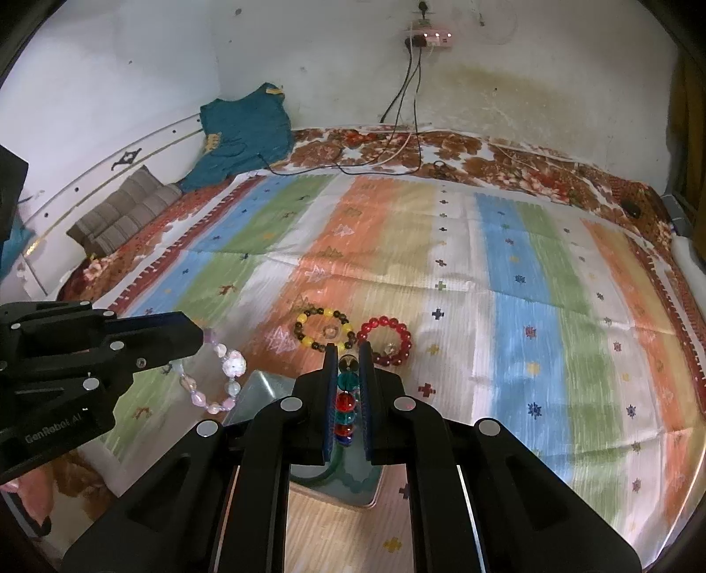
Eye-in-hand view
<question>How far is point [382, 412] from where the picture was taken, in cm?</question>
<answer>Estimated at 8 cm.</answer>
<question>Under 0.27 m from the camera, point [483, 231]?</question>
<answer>No</answer>
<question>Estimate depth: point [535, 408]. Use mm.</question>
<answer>Looks like 241 mm.</answer>
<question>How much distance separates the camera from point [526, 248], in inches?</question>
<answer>Looks like 18 in.</answer>
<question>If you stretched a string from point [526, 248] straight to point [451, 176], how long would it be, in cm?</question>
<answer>Looks like 36 cm.</answer>
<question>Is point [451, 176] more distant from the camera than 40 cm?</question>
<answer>Yes</answer>
